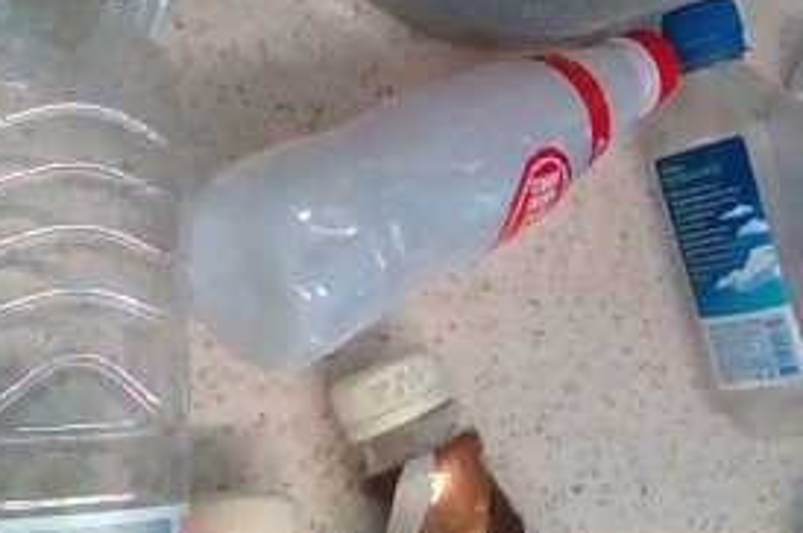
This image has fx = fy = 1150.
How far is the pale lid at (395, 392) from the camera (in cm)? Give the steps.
Actual size ≈ 3.2 cm
Opposite edges: (337, 417), (442, 372)
Size in pixels = √((442 − 337)² + (417 − 372)²) = 114 px
Depth = focal length × actual size / size in pixels = 1150 × 3.2 / 114 = 32.3 cm
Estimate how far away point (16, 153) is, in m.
0.24
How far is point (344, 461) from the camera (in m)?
0.34
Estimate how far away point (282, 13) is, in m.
0.36
